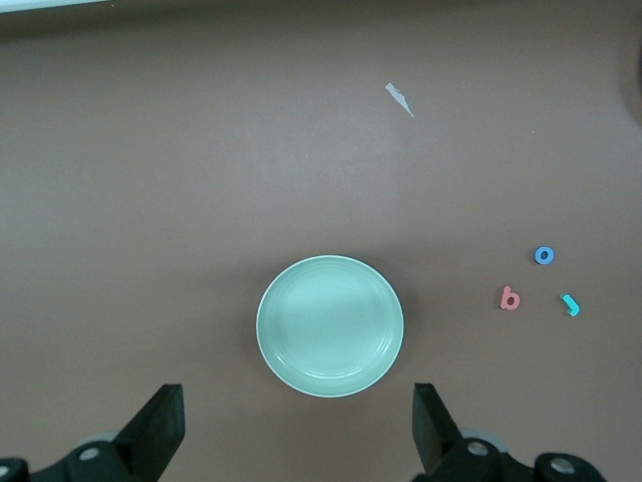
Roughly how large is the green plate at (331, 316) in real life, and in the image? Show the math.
True span ≈ 19.6 cm
Opposite edges: (257, 326), (402, 326)
Span in the image = 402 - 257 = 145 px
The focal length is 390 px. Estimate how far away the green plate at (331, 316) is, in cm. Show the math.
Distance = focal length * true span / span in the image = 390 * 19.6 / 145 = 52.7 cm
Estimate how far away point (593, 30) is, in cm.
49.8
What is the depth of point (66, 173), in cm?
52.5
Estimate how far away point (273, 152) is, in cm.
52.0
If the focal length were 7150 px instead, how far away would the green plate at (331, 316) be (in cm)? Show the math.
Distance = focal length * true span / span in the image = 7150 * 19.6 / 145 = 966.5 cm
